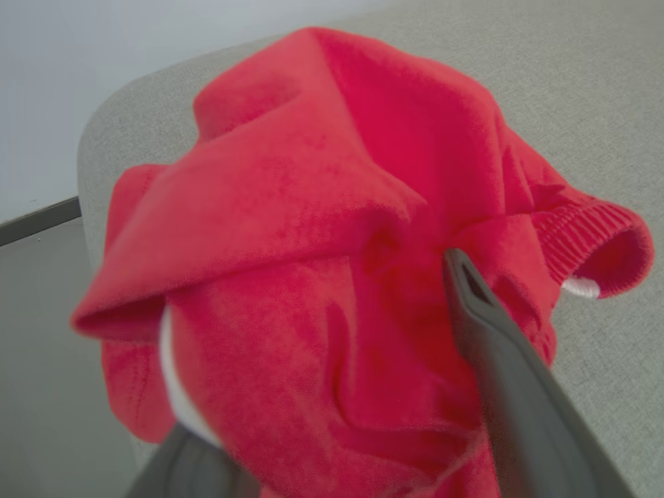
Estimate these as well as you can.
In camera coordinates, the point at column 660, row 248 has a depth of 21.6 centimeters.
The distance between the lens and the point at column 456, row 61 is 28.4 centimeters.
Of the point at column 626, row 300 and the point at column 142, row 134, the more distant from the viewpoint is the point at column 142, row 134.
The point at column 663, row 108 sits 27.1 centimeters from the camera.
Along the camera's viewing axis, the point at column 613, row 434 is 16.9 centimeters out.
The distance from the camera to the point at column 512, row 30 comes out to 30.5 centimeters.
